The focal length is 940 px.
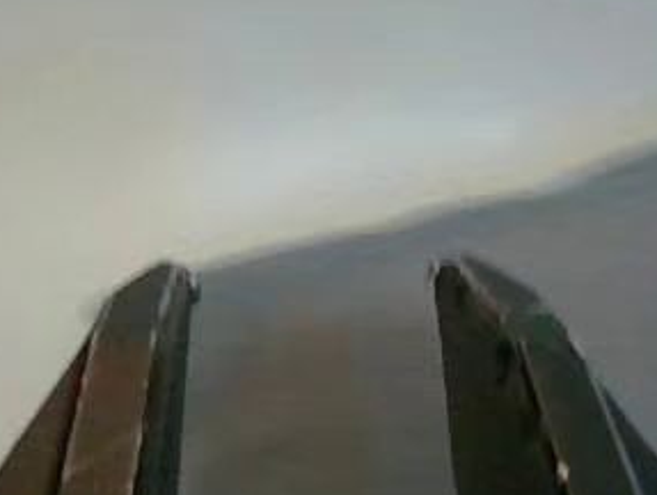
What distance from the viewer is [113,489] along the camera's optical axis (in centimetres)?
7.1

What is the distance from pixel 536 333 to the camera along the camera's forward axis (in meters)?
0.087

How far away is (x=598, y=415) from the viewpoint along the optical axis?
79 millimetres

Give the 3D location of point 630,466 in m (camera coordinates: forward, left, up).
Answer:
(0.076, -0.023, -0.017)

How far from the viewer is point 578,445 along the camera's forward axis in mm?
77

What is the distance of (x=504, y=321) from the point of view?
0.294ft

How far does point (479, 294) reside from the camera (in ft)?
0.311

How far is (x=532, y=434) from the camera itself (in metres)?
0.083

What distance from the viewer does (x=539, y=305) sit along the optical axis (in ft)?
0.305

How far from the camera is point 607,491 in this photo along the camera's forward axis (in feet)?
0.243
